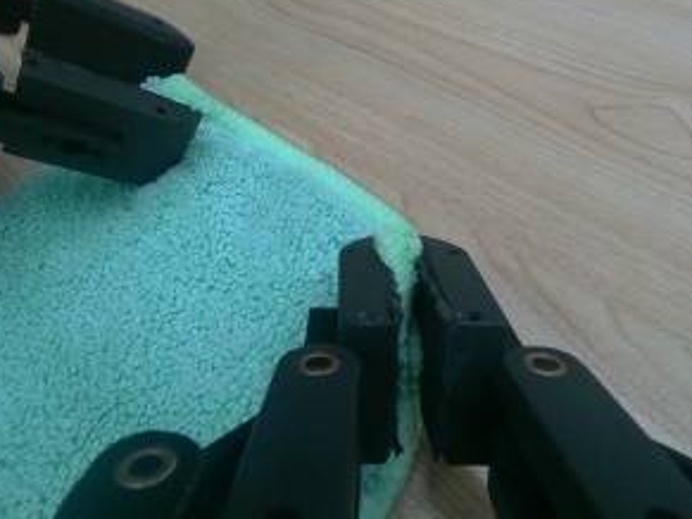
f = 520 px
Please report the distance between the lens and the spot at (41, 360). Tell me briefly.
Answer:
9.5 cm from the camera.
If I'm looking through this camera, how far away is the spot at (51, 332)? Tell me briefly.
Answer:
About 9.8 cm from the camera.
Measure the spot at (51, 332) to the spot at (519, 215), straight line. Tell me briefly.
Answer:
10.3 cm or so.
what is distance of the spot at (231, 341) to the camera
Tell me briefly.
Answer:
Estimated at 9.4 cm.
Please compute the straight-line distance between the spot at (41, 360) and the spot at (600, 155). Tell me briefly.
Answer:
Approximately 13.2 cm.
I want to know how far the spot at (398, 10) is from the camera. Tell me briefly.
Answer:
16.9 cm, roughly.
